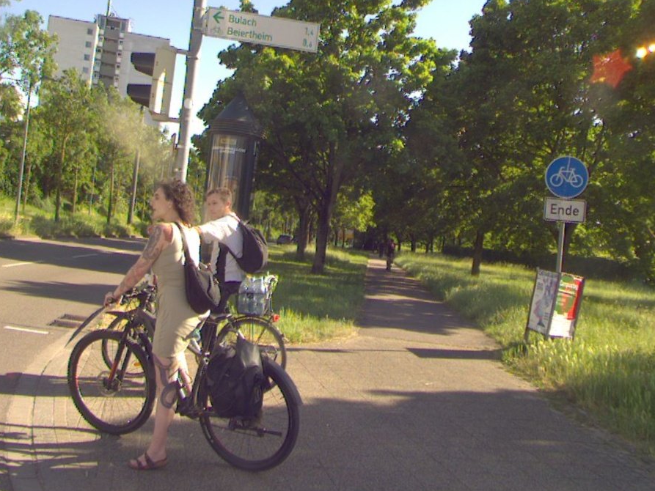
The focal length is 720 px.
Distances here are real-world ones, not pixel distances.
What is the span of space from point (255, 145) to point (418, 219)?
1792 centimetres

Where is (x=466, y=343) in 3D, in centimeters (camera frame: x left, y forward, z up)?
(-214, 1133, -146)

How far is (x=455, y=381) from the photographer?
836cm

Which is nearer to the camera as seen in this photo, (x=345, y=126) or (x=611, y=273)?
(x=345, y=126)

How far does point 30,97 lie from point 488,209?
1686cm

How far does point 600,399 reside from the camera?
307 inches

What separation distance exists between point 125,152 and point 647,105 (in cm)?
3217

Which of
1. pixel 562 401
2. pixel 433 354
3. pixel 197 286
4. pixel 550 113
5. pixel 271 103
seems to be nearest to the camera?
pixel 197 286

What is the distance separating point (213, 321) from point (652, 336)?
34.0 feet

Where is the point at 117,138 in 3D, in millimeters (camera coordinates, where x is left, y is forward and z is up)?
(12656, 43055, 6215)

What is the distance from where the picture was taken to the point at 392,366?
347 inches

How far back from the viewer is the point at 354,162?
995 inches

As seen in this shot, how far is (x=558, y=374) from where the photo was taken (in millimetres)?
8954

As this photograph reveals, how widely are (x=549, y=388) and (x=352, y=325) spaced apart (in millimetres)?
4062

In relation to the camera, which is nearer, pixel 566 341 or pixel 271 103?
pixel 566 341

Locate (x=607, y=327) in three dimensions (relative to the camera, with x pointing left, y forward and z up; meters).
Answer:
(-4.66, 12.30, -1.31)

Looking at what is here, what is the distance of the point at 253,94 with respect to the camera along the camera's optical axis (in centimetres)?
2127

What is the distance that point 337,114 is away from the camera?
71.1 feet

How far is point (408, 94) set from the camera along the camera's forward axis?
26.4 metres

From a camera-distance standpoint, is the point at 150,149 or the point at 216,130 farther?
the point at 150,149

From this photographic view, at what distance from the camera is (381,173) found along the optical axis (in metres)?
27.4

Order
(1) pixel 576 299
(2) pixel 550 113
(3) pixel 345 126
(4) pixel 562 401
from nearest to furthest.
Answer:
(4) pixel 562 401 < (1) pixel 576 299 < (3) pixel 345 126 < (2) pixel 550 113

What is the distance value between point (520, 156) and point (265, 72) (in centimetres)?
1223
